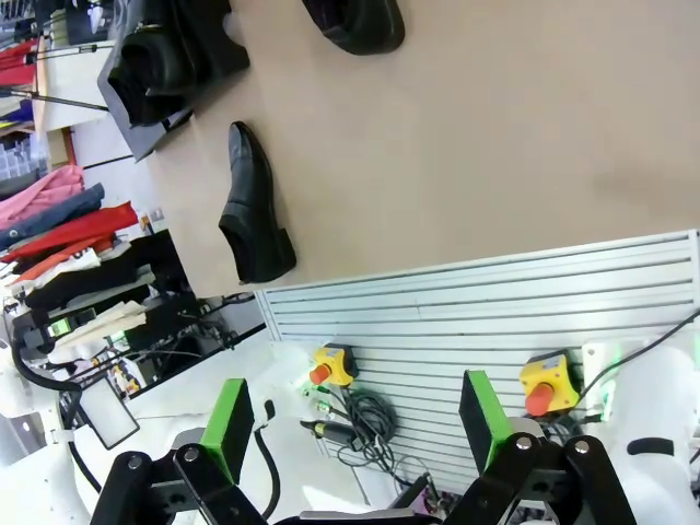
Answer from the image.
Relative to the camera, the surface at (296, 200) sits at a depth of 62.2 centimeters.
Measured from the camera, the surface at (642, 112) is 27.8 centimeters away.
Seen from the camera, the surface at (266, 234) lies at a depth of 62.3 centimeters.
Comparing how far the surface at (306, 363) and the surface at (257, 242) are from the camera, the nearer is the surface at (257, 242).
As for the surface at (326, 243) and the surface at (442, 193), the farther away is the surface at (326, 243).
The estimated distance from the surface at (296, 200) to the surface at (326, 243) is 8.4 centimeters.
